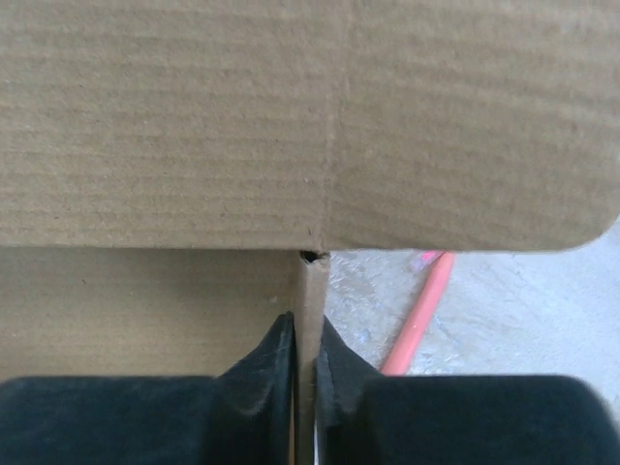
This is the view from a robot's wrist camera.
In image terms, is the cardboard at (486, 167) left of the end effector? Nope.
